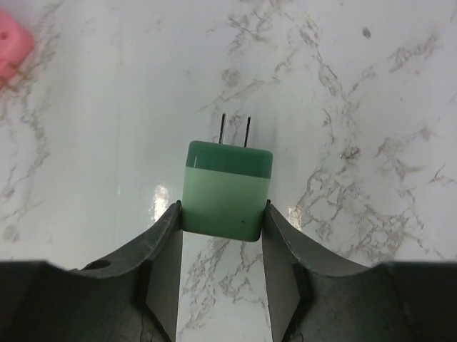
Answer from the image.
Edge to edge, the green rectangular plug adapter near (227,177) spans 0.038 meters.
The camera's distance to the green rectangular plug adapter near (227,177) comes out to 0.128 meters.
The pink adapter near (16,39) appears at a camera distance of 0.193 meters.
